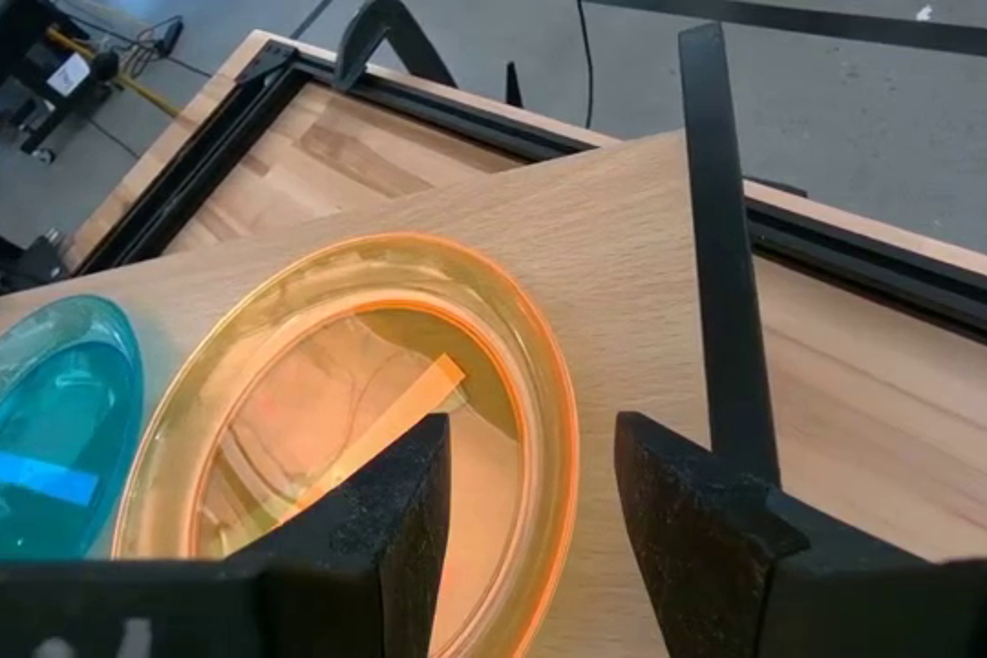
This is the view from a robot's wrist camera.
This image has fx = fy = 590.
the blue plate at <22, 454> horizontal side vs hand: left
the blue plate at <22, 454> forward offset from fingertips along the gripper's pointing direction (centimetres): 14.0
